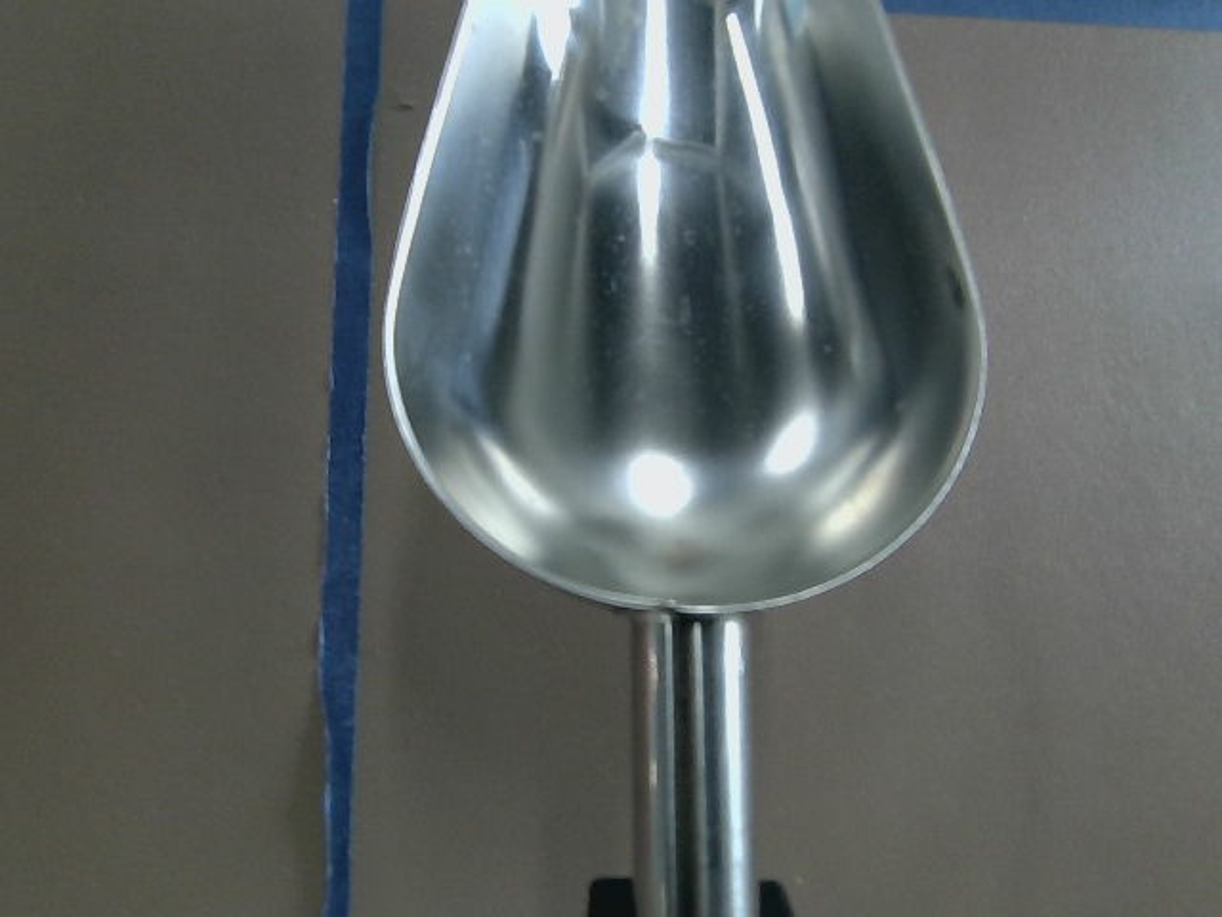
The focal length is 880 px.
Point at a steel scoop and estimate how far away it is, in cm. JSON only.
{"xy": [684, 335], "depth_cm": 15.2}
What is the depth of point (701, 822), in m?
0.12
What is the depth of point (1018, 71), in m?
0.25
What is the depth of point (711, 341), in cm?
15.2
